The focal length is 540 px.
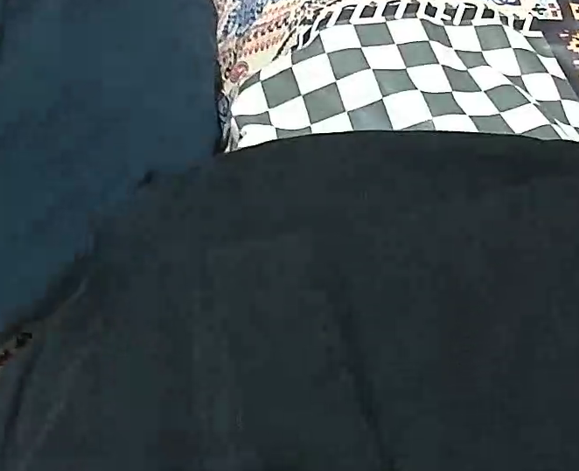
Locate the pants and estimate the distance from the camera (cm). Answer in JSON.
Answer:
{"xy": [434, 315], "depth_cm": 12.4}

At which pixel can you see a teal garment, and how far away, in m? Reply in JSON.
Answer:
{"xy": [50, 121], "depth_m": 0.290}

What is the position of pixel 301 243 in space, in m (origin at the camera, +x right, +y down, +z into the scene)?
(0.003, 0.002, 0.145)

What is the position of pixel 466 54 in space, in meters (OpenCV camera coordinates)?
(0.075, -0.083, 0.223)

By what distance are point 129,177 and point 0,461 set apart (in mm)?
133

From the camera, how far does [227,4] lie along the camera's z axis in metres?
0.366

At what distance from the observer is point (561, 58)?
0.232 metres

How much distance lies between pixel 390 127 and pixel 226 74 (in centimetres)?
13.2

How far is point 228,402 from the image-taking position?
12.2cm

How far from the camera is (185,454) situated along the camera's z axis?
0.120m

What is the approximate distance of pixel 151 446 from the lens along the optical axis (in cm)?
12.6

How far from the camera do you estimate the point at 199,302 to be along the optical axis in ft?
0.467

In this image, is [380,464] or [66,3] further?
[66,3]

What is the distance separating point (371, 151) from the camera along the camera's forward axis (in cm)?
16.5

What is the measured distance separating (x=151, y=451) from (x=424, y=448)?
0.223ft

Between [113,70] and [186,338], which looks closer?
[186,338]

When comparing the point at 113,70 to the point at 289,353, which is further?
the point at 113,70

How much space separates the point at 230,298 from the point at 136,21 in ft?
0.872

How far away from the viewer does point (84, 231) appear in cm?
23.5

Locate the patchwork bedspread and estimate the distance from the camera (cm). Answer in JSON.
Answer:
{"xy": [470, 61], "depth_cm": 22.0}
